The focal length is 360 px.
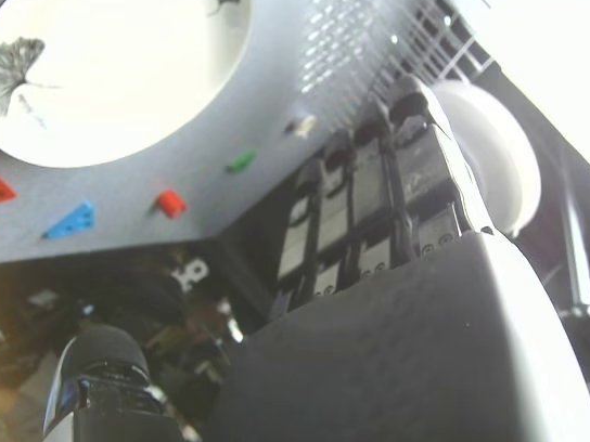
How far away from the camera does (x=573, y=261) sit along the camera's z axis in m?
0.537

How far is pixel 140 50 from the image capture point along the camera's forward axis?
0.873 ft

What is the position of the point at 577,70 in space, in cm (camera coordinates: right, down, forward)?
(34.8, -18.6, 41.7)

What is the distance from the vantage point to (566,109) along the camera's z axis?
0.449 m

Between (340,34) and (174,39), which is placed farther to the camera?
(340,34)

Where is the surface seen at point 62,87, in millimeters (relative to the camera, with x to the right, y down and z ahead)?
(-151, -87, 246)

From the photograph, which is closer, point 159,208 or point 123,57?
point 123,57

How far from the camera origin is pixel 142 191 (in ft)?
1.507

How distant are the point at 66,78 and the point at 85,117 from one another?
0.046m

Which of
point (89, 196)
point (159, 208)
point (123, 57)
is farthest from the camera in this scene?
point (159, 208)

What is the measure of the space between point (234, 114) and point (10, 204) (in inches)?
9.69

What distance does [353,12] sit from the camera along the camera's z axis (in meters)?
0.438

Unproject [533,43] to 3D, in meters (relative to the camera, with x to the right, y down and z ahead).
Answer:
(0.303, -0.227, 0.438)

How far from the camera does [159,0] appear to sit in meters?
0.241

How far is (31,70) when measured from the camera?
0.724 ft

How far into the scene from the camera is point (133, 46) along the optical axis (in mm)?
259

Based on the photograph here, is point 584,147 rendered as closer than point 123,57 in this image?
No

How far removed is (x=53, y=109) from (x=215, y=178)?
0.346 meters

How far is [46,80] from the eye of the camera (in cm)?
23.3

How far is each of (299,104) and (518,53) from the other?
316 millimetres

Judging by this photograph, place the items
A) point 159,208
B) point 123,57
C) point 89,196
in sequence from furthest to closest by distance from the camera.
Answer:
point 159,208
point 89,196
point 123,57

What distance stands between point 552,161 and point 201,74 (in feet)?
2.057

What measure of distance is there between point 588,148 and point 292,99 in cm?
41.5
